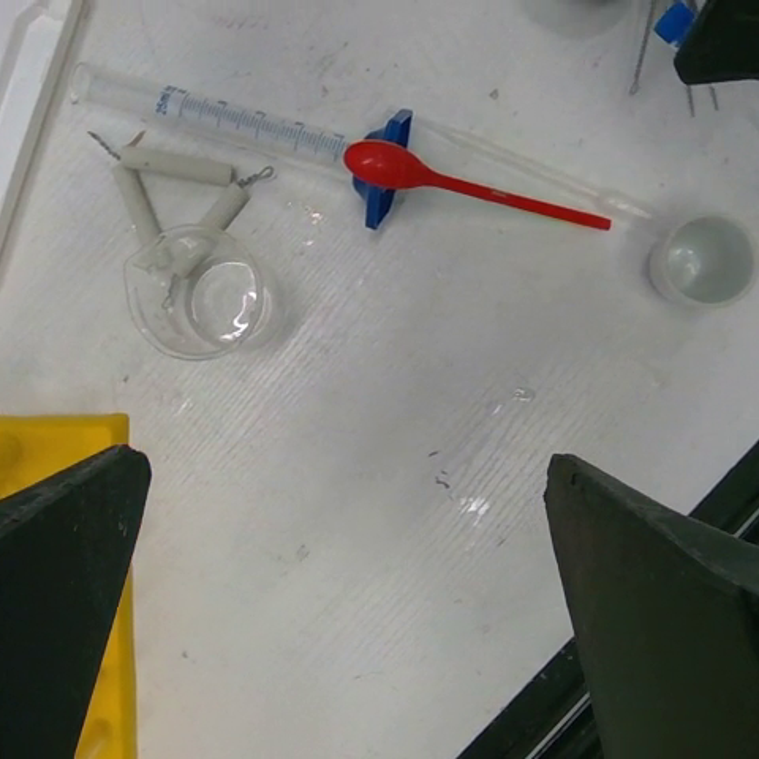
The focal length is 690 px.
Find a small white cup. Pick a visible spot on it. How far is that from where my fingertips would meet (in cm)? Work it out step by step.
Where the fingertips would meet: at (342, 465), depth ≈ 14.9 cm
Small white cup: at (702, 261), depth ≈ 34.5 cm
Ahead = object depth − fingertip depth = 34.5 − 14.9 = 19.6 cm
Right of the fingertips ≈ 17.6 cm
Down from the fingertips ≈ -8.1 cm
Distance = √(ahead² + right² + down²) = √(19.6² + 17.6² + (-8.1)²) = 27.6 cm
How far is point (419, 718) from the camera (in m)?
0.37
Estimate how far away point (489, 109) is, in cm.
34.8
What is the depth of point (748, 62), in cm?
23.3
